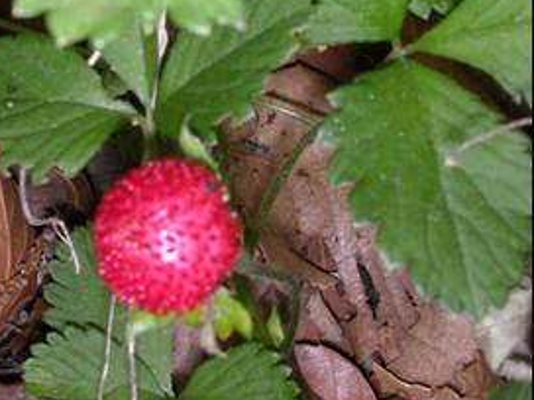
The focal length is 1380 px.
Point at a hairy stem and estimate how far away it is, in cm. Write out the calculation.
Location: (277, 187)
Edge pixels: (246, 248), (317, 124)
Apparent span = √((317 − 246)² + (248 − 124)²) = 143 px
True span ≈ 1.4 cm
Depth = focal length × true span / apparent span = 1380 × 1.4 / 143 = 13.5 cm
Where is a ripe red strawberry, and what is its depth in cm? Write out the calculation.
Location: (165, 236)
Edge pixels: (148, 310), (181, 161)
Apparent span = √((181 − 148)² + (310 − 161)²) = 153 px
True span ≈ 1.2 cm
Depth = focal length × true span / apparent span = 1380 × 1.2 / 153 = 10.8 cm
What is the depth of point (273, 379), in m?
0.136
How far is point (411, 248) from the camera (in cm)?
11.9
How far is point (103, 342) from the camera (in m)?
0.141
